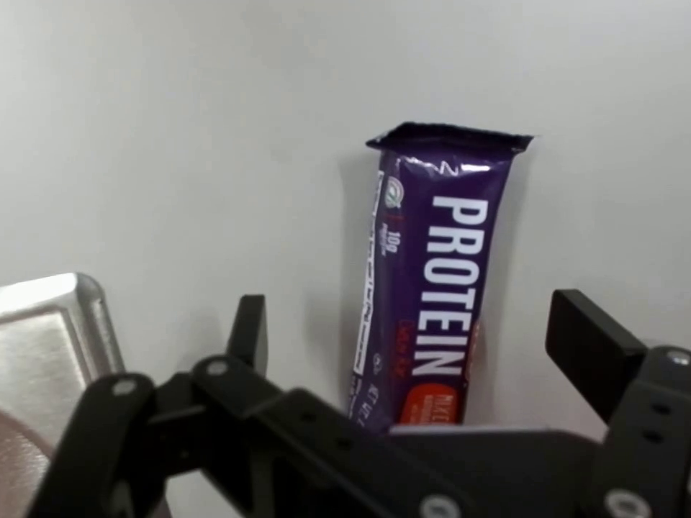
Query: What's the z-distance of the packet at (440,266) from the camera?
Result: Approx. 162 mm
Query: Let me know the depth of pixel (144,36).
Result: Approx. 157 mm
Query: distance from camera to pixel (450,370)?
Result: Approx. 170 mm
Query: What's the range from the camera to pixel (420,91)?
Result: Approx. 169 mm
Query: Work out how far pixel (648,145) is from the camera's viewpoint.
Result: Approx. 181 mm
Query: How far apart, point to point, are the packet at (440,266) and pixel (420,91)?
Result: Approx. 56 mm
